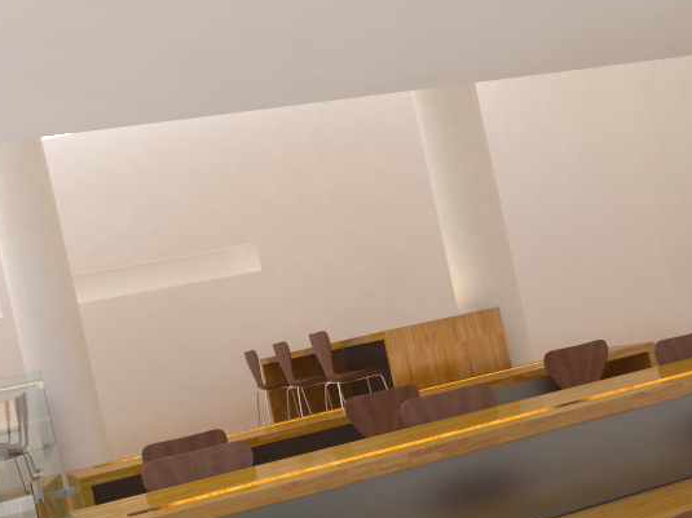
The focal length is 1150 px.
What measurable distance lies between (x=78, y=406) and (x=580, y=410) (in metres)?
5.05

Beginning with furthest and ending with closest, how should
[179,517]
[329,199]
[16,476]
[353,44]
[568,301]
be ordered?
[329,199]
[568,301]
[16,476]
[179,517]
[353,44]

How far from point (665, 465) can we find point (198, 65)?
2854mm

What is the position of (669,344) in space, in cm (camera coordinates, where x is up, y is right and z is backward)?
(-35, 133, -463)

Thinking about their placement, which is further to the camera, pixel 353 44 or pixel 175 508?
pixel 175 508

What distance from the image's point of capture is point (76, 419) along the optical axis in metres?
7.82

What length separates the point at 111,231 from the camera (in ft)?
32.7

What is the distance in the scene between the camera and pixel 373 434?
5511mm

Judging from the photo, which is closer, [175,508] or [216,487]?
[175,508]

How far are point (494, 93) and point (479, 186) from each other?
308 cm

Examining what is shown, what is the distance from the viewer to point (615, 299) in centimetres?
900

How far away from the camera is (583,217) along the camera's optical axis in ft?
30.3

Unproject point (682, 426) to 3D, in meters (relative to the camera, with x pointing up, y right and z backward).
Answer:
(-0.54, 1.09, -3.62)

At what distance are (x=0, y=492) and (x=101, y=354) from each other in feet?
12.8

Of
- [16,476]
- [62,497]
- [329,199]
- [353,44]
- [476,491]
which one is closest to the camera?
[353,44]

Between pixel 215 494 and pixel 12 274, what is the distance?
16.2ft

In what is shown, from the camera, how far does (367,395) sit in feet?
18.0

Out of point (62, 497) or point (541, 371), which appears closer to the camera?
point (62, 497)

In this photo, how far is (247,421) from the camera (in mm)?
10090

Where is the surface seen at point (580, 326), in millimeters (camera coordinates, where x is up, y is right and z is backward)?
(-567, 1983, -9593)

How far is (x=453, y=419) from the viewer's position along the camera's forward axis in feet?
13.4

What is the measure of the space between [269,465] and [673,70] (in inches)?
201

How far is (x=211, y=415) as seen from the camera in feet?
32.8
